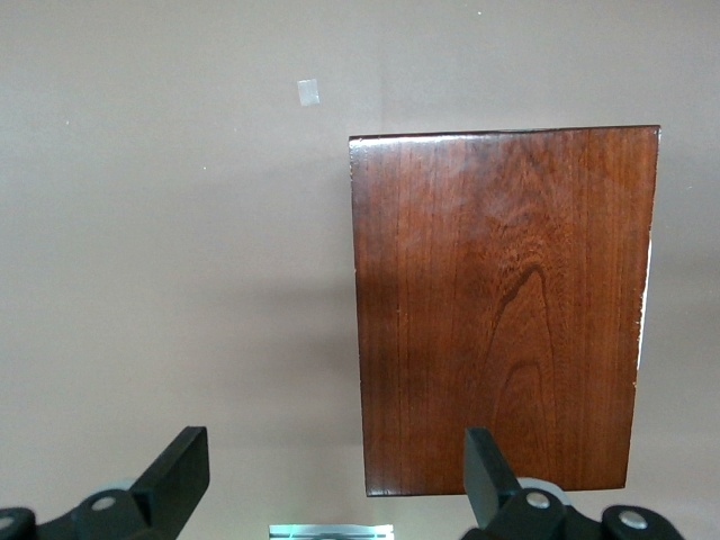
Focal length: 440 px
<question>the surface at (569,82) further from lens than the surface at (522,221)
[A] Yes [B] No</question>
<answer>[A]</answer>
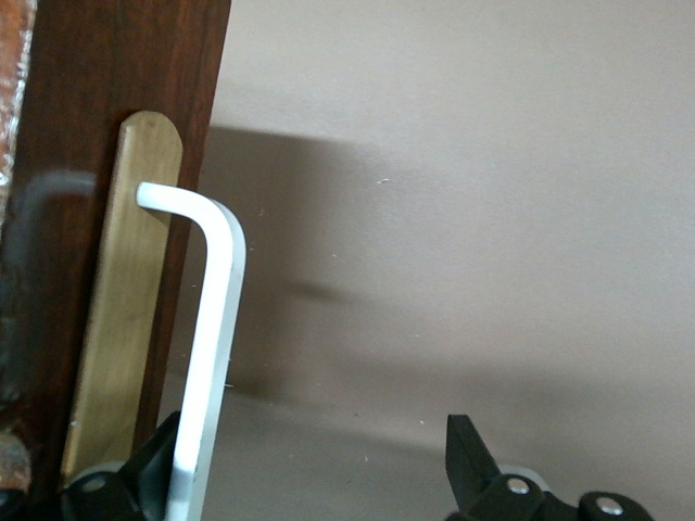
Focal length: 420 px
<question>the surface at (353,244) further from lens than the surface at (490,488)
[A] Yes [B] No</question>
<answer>[A]</answer>
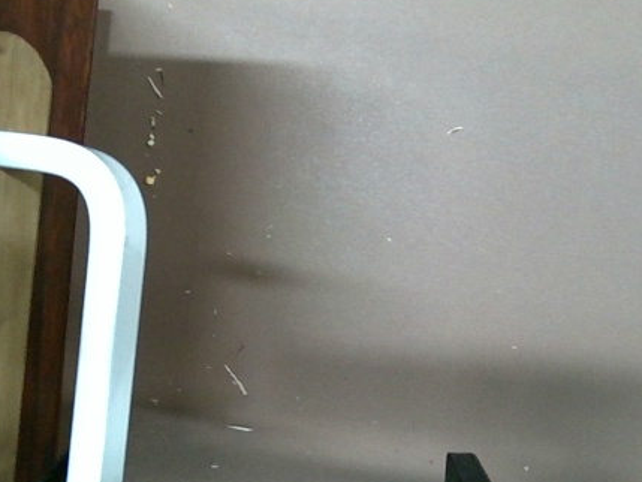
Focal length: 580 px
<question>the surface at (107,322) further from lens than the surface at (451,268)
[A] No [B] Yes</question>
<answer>[A]</answer>
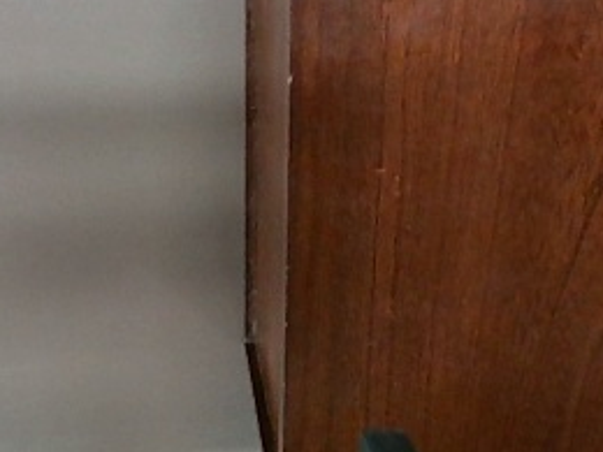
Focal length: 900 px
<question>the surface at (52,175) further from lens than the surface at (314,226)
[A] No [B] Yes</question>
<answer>[B]</answer>
